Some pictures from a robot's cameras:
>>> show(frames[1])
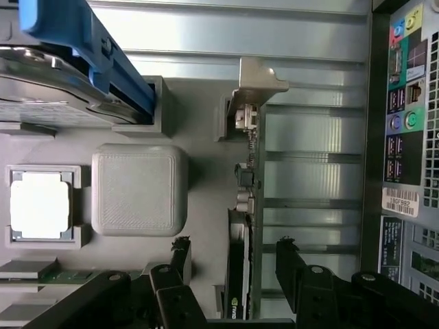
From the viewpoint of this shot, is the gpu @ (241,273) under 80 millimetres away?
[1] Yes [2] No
2

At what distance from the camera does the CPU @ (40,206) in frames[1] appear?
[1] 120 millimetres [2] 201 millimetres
2

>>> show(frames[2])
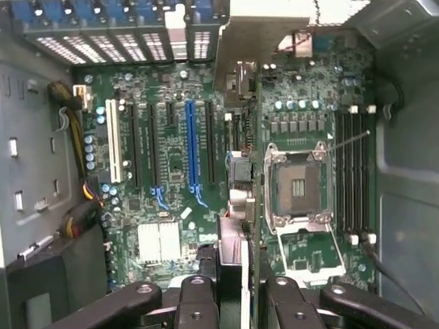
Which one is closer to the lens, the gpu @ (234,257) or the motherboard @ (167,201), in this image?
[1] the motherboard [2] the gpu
2

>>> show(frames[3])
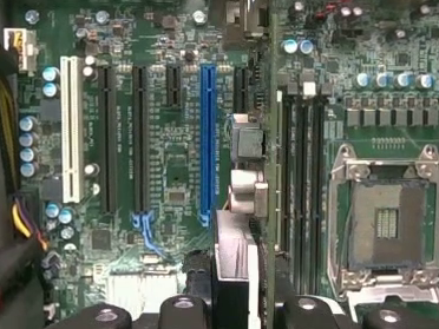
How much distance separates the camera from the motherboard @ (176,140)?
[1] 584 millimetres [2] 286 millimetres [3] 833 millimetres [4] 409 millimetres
2

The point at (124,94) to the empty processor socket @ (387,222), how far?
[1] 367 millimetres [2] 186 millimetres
2

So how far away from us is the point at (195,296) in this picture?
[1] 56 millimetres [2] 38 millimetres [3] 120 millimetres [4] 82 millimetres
3

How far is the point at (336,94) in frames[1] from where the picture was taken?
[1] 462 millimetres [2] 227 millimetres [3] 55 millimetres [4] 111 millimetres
2

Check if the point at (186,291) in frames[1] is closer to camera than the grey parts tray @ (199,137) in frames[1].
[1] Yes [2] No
1

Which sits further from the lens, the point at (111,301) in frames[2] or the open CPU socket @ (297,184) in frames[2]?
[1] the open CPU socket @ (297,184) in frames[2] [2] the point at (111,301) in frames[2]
1

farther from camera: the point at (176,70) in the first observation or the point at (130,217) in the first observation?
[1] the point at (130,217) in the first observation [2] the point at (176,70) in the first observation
2

